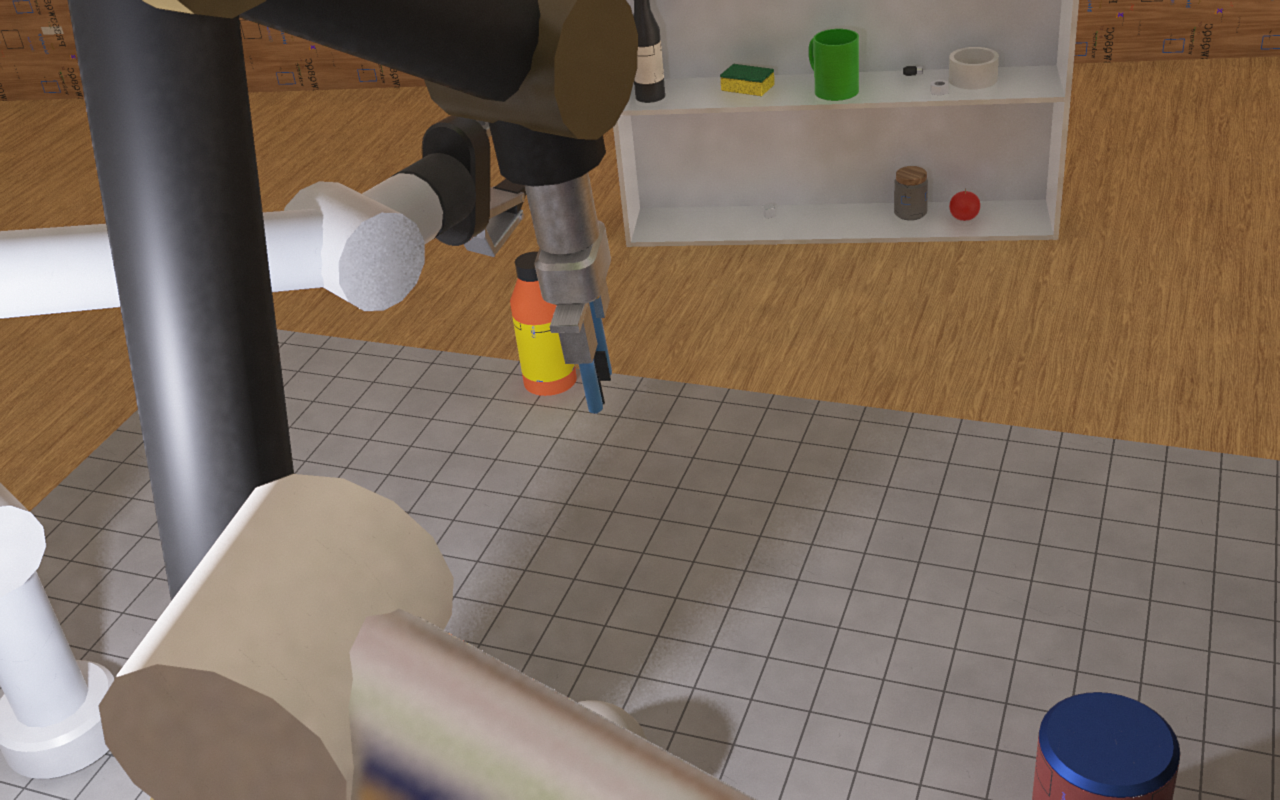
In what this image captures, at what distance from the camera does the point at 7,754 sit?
969mm

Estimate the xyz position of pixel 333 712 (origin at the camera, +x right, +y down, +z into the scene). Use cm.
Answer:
(-9.9, 10.1, 46.5)

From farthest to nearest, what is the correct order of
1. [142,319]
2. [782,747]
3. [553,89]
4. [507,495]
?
[507,495]
[782,747]
[553,89]
[142,319]

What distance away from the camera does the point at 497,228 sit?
3.520ft

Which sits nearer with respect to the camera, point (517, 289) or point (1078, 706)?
point (1078, 706)

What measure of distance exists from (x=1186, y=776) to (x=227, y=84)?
2.273ft

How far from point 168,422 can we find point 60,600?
1.797 ft

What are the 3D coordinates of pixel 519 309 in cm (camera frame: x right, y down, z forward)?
(-10.5, -7.9, 125.1)

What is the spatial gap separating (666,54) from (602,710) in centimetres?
220.3

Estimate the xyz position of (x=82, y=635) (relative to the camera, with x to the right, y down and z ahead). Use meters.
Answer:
(-0.423, 0.179, 1.092)

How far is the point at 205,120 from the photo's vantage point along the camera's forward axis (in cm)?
60.1

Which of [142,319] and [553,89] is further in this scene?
[553,89]

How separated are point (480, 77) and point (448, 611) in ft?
1.116

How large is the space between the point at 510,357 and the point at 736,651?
172.7 cm

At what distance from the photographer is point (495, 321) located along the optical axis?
2805 millimetres

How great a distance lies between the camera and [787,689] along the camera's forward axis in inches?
38.67

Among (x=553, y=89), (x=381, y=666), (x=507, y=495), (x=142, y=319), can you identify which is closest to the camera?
(x=381, y=666)

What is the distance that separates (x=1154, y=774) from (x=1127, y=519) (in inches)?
14.15

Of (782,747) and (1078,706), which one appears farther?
(782,747)

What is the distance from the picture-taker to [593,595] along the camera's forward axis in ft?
3.531

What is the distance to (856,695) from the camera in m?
0.972

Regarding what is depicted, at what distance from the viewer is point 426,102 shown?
3720 mm

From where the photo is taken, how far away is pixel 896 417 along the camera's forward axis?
4.010ft
